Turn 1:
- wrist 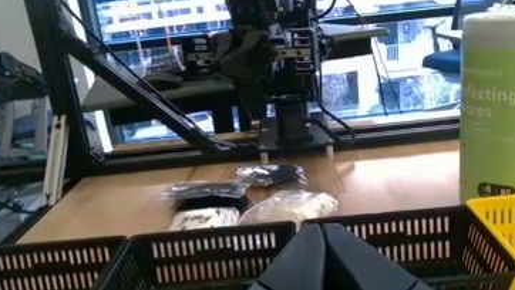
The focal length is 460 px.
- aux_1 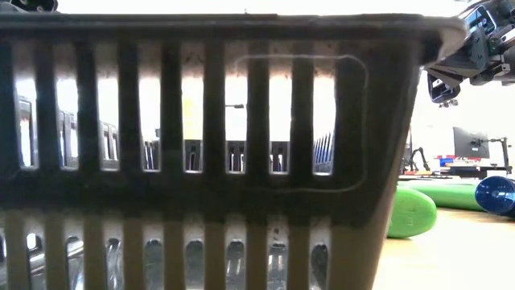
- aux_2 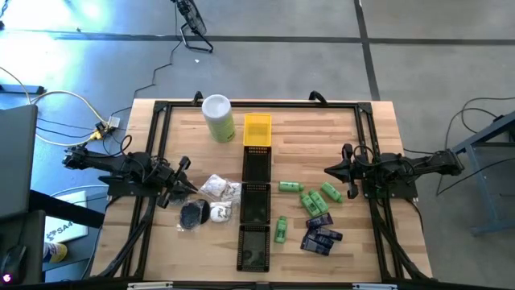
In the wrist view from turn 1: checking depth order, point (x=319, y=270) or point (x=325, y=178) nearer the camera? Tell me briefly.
Looks like point (x=319, y=270).
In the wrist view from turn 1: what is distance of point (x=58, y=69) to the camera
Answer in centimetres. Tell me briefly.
Approximately 72.5 centimeters.
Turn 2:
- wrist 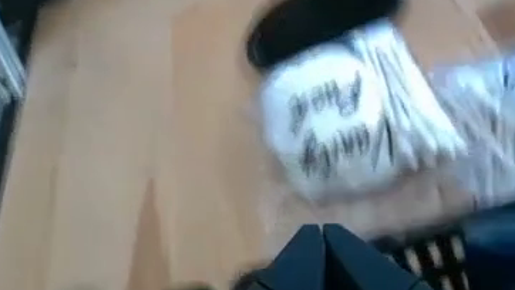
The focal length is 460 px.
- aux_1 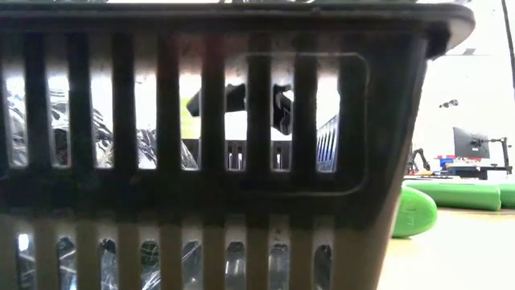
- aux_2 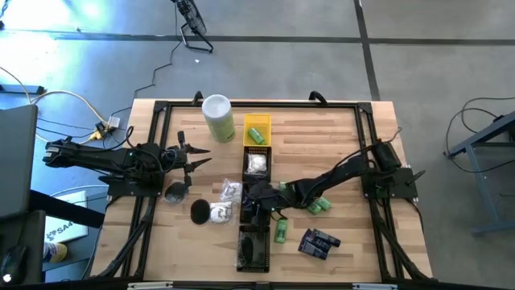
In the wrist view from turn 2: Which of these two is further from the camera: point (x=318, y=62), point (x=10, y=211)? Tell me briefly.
point (x=10, y=211)
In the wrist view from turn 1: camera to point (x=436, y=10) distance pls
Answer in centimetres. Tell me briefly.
Close to 348.0 centimeters.
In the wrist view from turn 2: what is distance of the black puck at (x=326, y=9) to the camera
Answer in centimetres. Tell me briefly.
Somewhere near 27.1 centimeters.
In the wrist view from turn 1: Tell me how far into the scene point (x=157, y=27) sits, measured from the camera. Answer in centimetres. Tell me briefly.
About 364.6 centimeters from the camera.
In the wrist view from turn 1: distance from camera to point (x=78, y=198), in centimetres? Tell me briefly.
68.7 centimeters.
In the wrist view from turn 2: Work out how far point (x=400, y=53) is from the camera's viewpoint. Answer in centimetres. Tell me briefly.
Maybe 21.3 centimeters.
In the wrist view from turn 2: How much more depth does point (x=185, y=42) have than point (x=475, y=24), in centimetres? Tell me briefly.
Around 9.5 centimeters, I think.
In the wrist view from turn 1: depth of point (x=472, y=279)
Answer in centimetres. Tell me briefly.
30.7 centimeters, roughly.
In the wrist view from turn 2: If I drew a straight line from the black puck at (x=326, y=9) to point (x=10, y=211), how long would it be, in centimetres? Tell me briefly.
approx 23.5 centimeters
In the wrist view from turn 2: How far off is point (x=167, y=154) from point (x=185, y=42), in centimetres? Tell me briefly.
The distance is about 9.0 centimeters.
